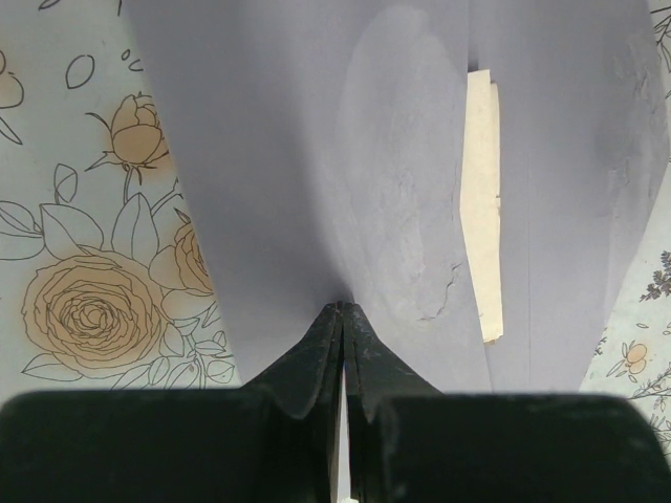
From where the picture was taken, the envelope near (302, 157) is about 13.2 centimeters away.
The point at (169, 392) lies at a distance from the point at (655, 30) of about 18.1 centimeters.
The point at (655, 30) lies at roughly 14.4 centimeters from the camera.
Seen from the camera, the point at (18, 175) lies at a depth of 12.0 centimeters.
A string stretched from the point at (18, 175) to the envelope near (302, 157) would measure 7.5 centimeters.
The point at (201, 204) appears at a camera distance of 13.2 centimeters.
